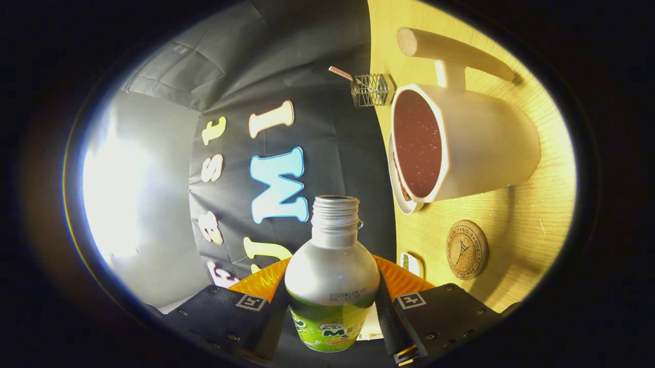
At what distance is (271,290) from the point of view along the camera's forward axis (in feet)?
0.268

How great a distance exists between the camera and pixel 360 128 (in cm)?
66.0

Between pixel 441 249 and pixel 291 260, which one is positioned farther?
pixel 441 249

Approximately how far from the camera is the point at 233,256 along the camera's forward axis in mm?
750

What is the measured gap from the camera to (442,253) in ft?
0.760

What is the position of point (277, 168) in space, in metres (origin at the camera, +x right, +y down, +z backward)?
(-0.250, -0.111, -0.719)

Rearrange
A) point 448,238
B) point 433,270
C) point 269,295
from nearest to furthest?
point 269,295 < point 448,238 < point 433,270

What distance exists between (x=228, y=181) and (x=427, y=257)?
3.046 feet

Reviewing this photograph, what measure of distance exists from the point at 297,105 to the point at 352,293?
87.3cm

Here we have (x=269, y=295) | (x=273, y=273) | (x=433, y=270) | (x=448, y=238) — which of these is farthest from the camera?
(x=433, y=270)

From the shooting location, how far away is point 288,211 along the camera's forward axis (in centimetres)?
69.3

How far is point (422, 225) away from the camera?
325 millimetres

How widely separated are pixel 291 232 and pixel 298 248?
0.085m

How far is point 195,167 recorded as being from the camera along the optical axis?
2.790ft

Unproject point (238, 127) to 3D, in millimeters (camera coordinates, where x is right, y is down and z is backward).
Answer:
(-547, -418, -787)

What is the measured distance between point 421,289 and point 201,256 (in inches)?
51.76

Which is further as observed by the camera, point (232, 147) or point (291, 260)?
point (232, 147)

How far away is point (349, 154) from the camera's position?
662mm

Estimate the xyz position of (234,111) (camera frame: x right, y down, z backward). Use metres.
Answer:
(-0.614, -0.559, -0.793)

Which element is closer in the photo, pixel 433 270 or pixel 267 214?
pixel 433 270

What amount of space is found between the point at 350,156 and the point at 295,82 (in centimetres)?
57.0

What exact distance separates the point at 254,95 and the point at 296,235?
0.905 m

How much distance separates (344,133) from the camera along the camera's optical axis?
0.672 metres
